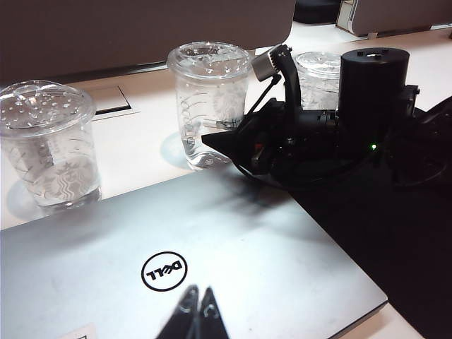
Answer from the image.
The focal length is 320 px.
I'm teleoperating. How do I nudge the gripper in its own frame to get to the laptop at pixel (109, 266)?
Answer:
10.2 centimeters to the left, 13.5 centimeters down, 14.4 centimeters forward
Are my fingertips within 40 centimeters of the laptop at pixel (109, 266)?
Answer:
yes
